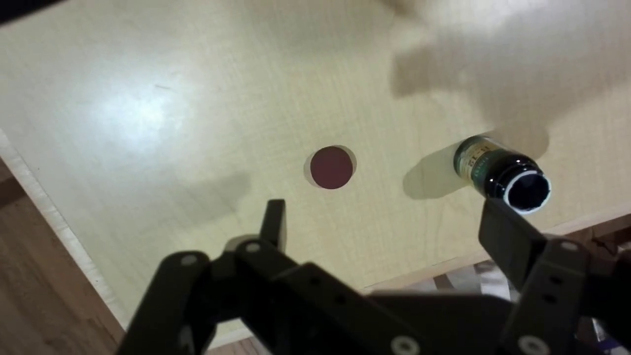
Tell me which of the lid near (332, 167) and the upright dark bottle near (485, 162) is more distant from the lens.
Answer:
The lid
